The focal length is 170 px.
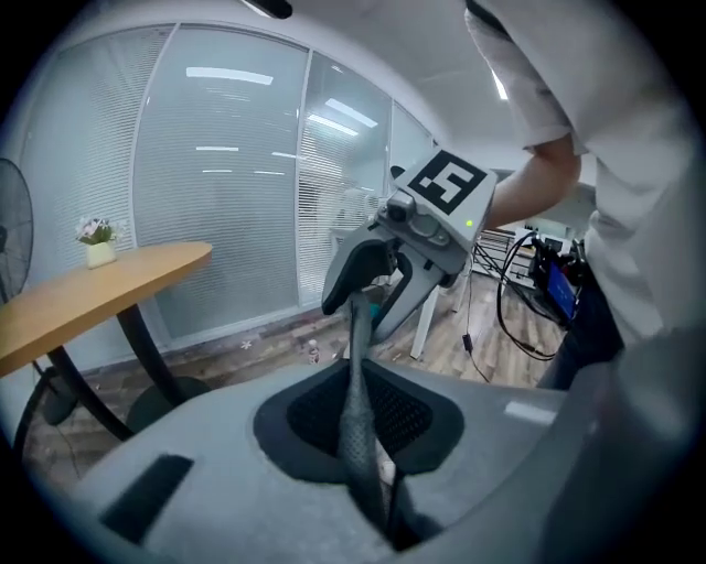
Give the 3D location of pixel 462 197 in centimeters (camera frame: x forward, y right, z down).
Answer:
(12.1, 9.6, -7.0)

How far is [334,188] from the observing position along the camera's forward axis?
52.73 inches

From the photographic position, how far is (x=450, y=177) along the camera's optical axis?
0.126 m

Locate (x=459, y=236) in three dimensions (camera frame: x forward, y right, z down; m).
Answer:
(0.128, 0.093, -0.036)

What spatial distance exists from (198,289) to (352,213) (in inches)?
55.85

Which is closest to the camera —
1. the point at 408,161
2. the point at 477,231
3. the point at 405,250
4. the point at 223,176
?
the point at 477,231

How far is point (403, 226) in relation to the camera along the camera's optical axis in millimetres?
159

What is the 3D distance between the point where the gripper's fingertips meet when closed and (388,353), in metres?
1.088

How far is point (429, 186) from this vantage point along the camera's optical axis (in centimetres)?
13.6

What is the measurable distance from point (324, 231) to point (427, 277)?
1.364 meters

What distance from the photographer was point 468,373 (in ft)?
2.826

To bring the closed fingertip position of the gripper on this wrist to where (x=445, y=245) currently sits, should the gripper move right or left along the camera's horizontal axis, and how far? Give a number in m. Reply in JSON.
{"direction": "right", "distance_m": 0.079}

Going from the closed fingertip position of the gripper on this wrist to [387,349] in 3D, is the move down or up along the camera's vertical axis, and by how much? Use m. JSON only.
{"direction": "down", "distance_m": 0.451}

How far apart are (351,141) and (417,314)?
1.762 metres

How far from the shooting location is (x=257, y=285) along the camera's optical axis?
45.54 inches

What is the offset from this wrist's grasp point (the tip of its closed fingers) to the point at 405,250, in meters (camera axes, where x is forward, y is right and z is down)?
(0.052, 0.045, -0.081)

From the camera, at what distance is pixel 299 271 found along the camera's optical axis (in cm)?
135.9

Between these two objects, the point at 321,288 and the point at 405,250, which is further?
the point at 321,288

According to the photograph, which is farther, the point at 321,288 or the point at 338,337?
the point at 321,288

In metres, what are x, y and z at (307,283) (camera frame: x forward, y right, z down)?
(1.452, -0.405, 0.051)

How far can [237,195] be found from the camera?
87.7 cm

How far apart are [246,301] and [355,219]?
1224 mm

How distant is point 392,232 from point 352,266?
2.15 inches

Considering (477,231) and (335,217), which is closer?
(477,231)

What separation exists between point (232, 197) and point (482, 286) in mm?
3360

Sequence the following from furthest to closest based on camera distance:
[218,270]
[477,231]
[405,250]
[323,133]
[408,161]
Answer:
1. [408,161]
2. [323,133]
3. [218,270]
4. [405,250]
5. [477,231]

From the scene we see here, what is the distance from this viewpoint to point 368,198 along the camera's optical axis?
1.639 m
